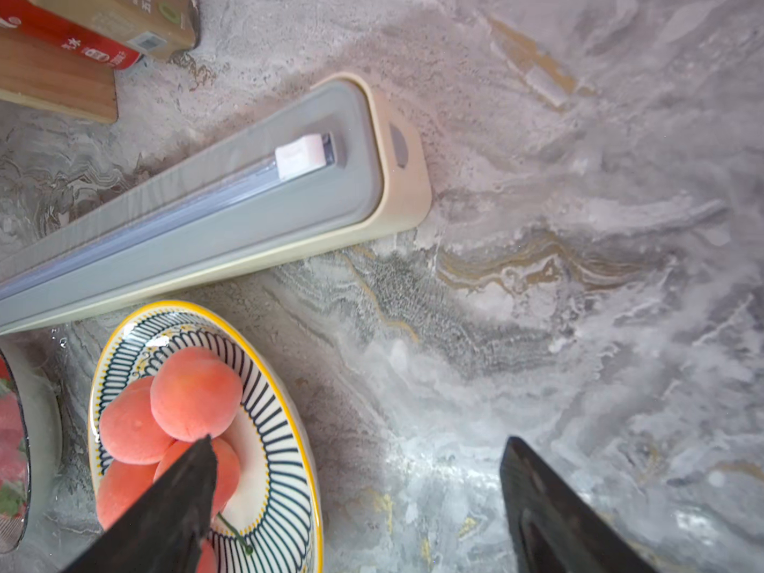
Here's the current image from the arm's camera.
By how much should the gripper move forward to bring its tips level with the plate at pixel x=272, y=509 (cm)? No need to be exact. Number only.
7
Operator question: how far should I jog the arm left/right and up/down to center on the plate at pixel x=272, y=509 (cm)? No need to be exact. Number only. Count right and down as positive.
[-5, 14]
